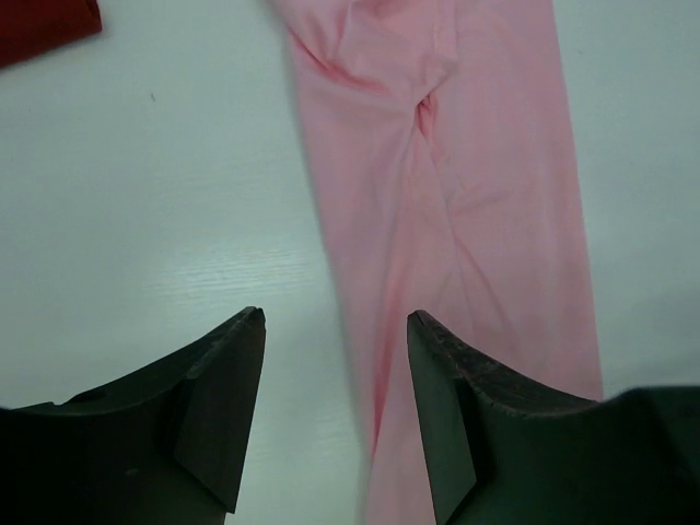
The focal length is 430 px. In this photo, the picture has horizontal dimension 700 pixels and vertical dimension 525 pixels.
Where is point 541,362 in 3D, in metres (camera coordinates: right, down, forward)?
(0.153, 0.076, 0.346)

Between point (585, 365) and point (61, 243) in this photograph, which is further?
point (585, 365)

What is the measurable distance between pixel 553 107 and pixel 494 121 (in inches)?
2.12

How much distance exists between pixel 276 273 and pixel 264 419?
0.367 ft

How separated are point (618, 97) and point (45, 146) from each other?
1.543ft

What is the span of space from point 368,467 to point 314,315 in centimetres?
12.5

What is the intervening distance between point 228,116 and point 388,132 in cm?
12.8

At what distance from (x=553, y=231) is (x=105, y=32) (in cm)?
39.4

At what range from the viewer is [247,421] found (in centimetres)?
12.7

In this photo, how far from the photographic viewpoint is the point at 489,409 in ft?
0.21

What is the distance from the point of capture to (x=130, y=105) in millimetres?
334

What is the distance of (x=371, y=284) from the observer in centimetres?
33.7

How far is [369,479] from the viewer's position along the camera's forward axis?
33.1cm

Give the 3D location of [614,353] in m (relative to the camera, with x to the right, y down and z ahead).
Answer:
(0.217, 0.071, 0.352)

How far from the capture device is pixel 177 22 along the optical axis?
0.34m

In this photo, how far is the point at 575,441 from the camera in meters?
0.04

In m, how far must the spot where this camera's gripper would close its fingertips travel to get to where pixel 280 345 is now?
0.19

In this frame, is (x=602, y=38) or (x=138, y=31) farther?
(x=602, y=38)

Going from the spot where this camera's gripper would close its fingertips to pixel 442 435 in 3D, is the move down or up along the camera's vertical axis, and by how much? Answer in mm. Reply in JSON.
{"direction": "down", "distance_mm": 21}

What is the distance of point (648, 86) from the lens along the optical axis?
36.6 cm

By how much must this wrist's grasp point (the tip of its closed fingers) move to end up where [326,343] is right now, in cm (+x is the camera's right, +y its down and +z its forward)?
(-1.5, 4.2, 18.4)

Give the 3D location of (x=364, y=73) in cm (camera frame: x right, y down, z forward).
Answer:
(0.9, -15.5, 33.9)

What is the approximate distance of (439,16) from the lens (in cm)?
34.9

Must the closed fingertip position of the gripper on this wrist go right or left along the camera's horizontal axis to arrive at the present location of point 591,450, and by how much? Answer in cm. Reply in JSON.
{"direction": "right", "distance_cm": 3.0}

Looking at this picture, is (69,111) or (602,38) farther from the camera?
(602,38)
